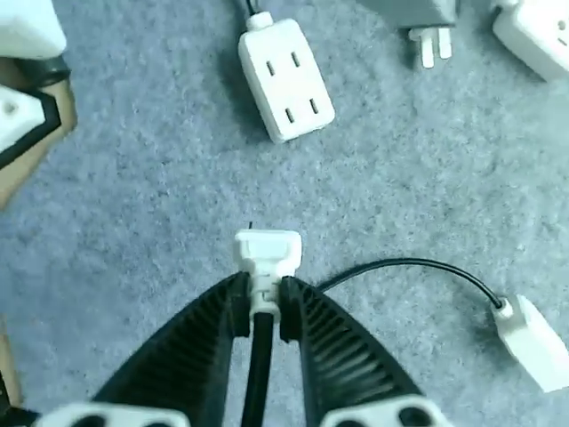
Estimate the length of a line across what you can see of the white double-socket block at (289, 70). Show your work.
Actual size ≈ 3.1 cm
Edges: (250, 86), (315, 60)
Size in the image = √((315 − 250)² + (86 − 60)²) = 70 px
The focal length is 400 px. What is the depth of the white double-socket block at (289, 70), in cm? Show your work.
Distance = focal length × actual size ÷ size in the image = 400 × 3.1 ÷ 70 = 17.7 cm
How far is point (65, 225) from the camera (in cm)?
18.0
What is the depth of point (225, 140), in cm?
19.1
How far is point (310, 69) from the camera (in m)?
0.178
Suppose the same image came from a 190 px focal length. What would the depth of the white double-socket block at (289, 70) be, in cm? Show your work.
Distance = focal length × actual size ÷ size in the image = 190 × 3.1 ÷ 70 = 8.4 cm
